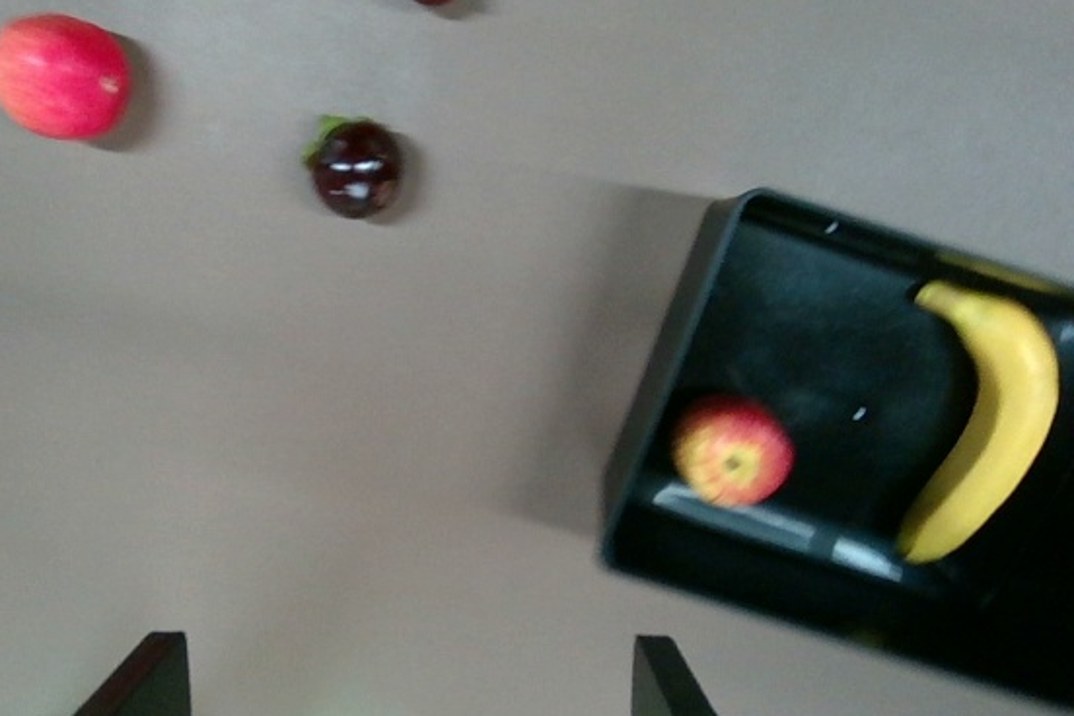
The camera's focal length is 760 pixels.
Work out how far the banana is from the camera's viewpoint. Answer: Somewhere near 479 mm.
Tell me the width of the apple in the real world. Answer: About 74 mm.
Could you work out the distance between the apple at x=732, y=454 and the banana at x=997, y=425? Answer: Roughly 174 mm.
